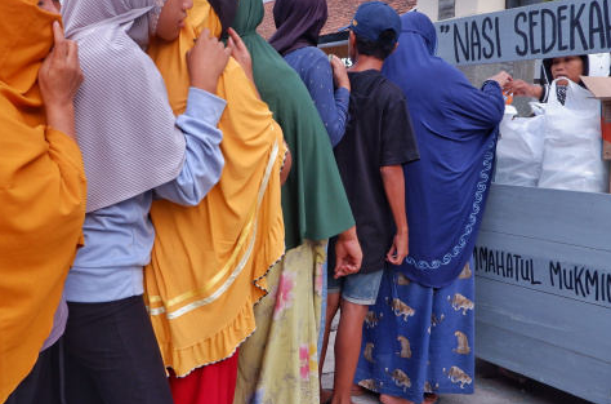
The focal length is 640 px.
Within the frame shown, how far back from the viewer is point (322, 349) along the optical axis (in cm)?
294

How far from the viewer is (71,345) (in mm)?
1537

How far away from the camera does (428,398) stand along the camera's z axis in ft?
10.4

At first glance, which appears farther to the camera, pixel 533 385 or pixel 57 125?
pixel 533 385

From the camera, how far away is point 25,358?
133 cm

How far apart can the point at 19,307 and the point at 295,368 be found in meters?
1.16

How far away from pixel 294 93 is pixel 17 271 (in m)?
1.15

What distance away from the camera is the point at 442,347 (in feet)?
10.1

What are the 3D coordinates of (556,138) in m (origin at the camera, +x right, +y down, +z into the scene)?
(1.14, -0.29, 2.91)

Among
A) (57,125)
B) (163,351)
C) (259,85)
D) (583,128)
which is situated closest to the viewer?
(57,125)

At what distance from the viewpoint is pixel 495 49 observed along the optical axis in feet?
10.5

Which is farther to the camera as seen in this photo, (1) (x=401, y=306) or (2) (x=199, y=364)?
(1) (x=401, y=306)

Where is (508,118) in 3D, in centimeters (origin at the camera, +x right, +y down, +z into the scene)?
(103, -42, 323)

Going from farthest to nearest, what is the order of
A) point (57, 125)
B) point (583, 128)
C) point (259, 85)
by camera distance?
point (583, 128)
point (259, 85)
point (57, 125)

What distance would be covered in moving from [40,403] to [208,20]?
3.71 feet

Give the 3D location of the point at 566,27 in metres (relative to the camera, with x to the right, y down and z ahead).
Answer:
(1.16, -0.77, 2.83)

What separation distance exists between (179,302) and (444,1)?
726 cm

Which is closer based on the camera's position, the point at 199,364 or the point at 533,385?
the point at 199,364

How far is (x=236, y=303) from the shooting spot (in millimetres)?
1837

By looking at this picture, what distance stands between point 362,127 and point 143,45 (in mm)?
1290

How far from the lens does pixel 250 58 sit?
2032mm

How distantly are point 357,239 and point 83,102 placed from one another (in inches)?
58.4

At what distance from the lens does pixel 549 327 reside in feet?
9.72
